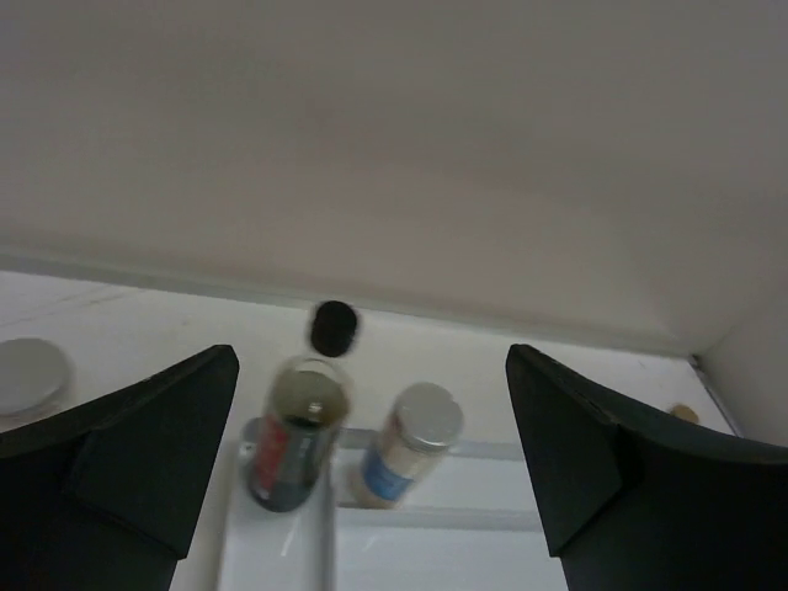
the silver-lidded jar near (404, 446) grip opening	5.6 centimeters
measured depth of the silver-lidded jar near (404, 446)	38.7 centimeters
